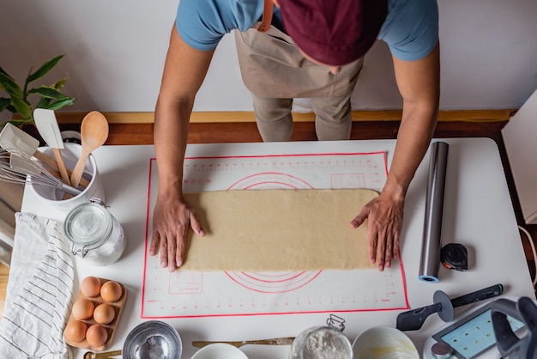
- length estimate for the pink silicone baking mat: 0.57 m
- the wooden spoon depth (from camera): 1.67 m
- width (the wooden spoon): 0.05 m
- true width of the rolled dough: 0.18 m
